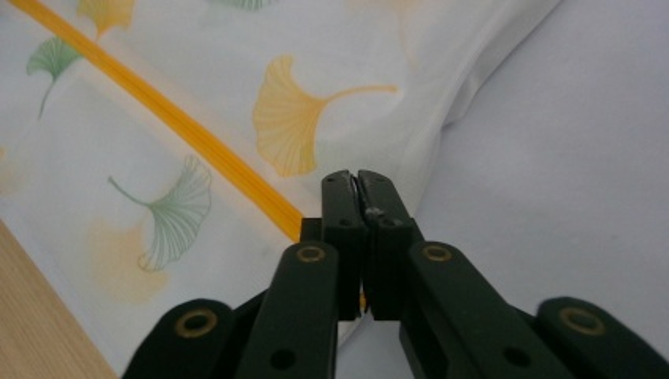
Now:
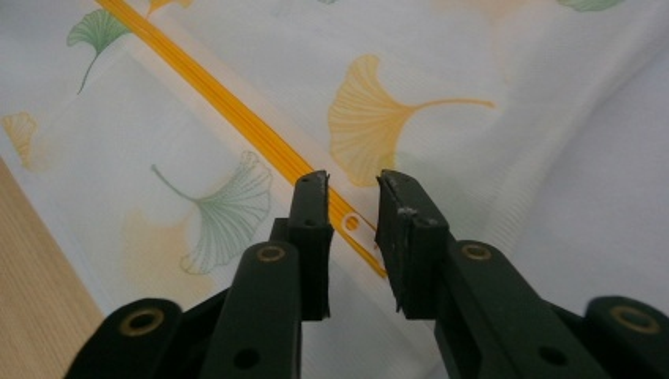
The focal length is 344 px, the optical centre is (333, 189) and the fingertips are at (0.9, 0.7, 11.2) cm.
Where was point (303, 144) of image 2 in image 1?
[236, 143]
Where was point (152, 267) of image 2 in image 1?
[114, 269]
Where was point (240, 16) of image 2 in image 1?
[176, 32]
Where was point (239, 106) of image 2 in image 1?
[180, 115]
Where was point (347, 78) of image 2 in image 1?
[266, 78]
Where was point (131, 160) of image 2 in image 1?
[90, 174]
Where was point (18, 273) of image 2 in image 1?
[2, 290]
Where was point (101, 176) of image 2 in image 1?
[65, 191]
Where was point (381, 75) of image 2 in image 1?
[295, 72]
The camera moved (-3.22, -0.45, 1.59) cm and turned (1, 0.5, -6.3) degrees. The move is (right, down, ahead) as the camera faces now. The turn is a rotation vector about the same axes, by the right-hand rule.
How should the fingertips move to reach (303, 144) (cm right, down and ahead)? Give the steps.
Same point in image 1: (236, 143)
Lens distortion: small
Without the rotation = (236, 143) rotated by (-1, -0.5, 6.3) degrees = (238, 138)
Shift in x = 238 - 303 = -65 px
Pixels from centre = 238 - 333 = -95 px
Depth = (focal length × move right - pixels from centre × move ahead) / shift = (344 × (-3.22) - (-95) × 1.59) / (-65) = (-1107.68 - (-151.05)) / (-65) = -956.63 / (-65) = 14.7 cm
Right of the camera = (x - centre x) × depth / focal length = (303 - 333) × 14.7 / 344 = -1.3 cm
Down from the camera = (y - centre y) × depth / focal length = (144 - 189) × 14.7 / 344 = -1.9 cm
From the fingertips = (right, down, depth) - fingertips = (-1.3, -1.9, 14.7) - (0.9, 0.7, 11.2) = (-2.2, -2.6, 3.5) cm
Between the fingers? no
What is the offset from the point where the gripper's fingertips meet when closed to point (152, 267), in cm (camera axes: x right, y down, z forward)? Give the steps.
Same point in image 1: (114, 269)
Lens distortion: small
Without the rotation = (114, 269) rotated by (-1, -0.5, 6.3) degrees = (101, 251)
Shift in x = 101 - 152 = -51 px
Pixels from centre = 101 - 333 = -232 px
Depth = (focal length × move right - pixels from centre × move ahead) / shift = (344 × (-3.22) - (-232) × 1.59) / (-51) = (-1107.68 - (-368.88)) / (-51) = -738.8 / (-51) = 14.5 cm
Right of the camera = (x - centre x) × depth / focal length = (152 - 333) × 14.5 / 344 = -7.6 cm
Down from the camera = (y - centre y) × depth / focal length = (267 - 189) × 14.5 / 344 = 3.3 cm
From the fingertips = (right, down, depth) - fingertips = (-7.6, 3.3, 14.5) - (0.9, 0.7, 11.2) = (-8.5, 2.6, 3.3) cm
Between the fingers? no
